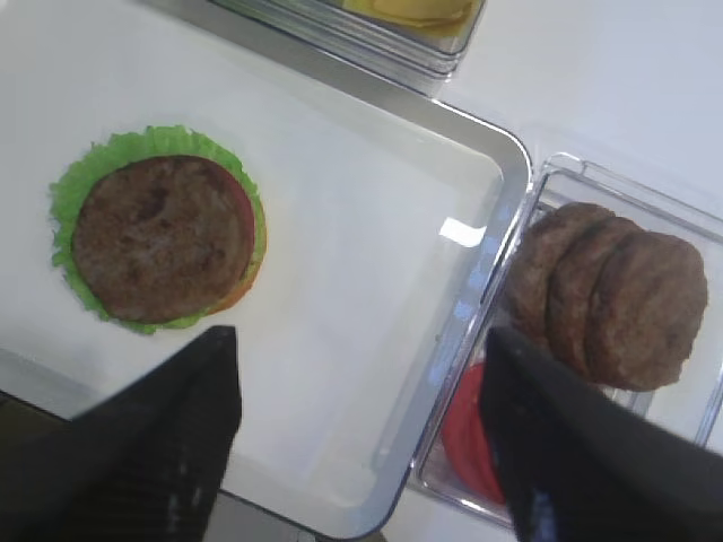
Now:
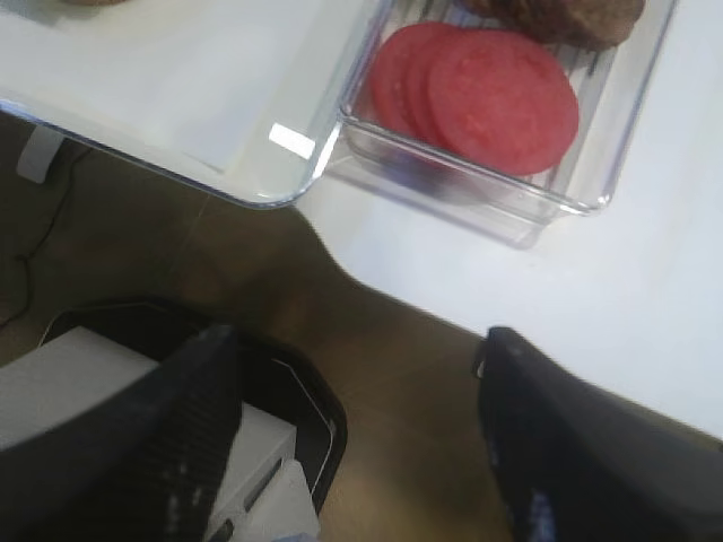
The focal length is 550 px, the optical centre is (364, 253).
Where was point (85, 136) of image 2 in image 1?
hidden
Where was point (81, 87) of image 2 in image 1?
hidden
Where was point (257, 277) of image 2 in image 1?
hidden
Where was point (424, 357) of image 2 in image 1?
hidden
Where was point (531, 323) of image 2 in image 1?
out of view
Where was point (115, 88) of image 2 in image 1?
hidden
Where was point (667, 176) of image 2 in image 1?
hidden
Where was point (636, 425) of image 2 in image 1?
on the gripper
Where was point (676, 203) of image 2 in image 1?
hidden
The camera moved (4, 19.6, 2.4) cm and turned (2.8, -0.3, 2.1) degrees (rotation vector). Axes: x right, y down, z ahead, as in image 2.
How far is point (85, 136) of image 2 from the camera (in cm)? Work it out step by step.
Same point in image 1: hidden, so can't triangulate
Depth: about 27.9 cm
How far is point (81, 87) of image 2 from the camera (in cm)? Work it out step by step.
Same point in image 1: hidden, so can't triangulate
Depth: about 29.7 cm
